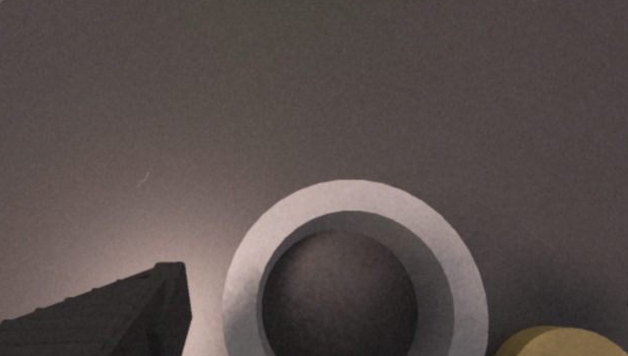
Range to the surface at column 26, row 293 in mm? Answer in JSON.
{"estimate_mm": 210}
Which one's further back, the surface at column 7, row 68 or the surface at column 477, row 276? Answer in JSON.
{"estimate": "surface at column 7, row 68"}
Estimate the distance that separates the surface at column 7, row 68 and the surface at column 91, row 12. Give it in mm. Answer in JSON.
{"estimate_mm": 55}
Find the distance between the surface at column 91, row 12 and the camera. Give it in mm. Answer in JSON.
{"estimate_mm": 254}
